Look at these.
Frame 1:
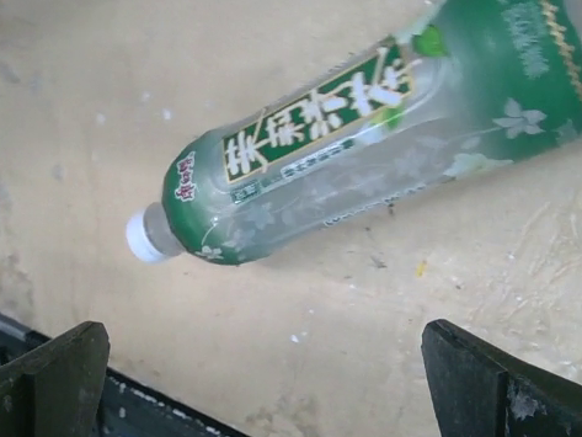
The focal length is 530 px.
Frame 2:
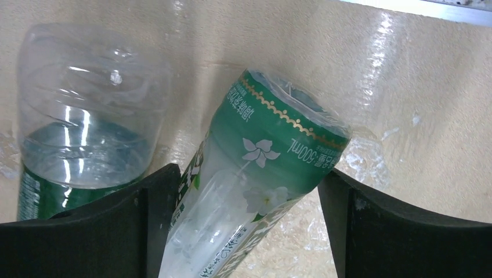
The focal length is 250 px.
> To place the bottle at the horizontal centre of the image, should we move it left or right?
right
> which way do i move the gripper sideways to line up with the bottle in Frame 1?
right
